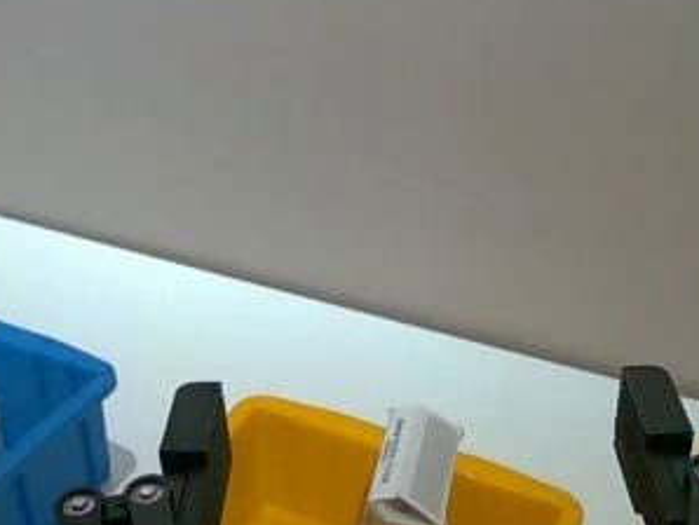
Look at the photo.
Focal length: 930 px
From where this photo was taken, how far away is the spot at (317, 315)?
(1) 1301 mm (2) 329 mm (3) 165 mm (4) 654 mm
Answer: (4) 654 mm
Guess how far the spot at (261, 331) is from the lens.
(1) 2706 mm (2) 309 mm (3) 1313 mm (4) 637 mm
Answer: (4) 637 mm
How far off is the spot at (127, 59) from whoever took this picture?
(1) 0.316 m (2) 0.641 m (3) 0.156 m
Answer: (2) 0.641 m
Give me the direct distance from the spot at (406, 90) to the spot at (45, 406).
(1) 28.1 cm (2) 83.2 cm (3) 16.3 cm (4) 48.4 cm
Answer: (1) 28.1 cm
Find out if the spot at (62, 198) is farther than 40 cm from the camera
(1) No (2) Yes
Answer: (2) Yes
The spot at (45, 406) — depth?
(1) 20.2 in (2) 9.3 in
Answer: (1) 20.2 in
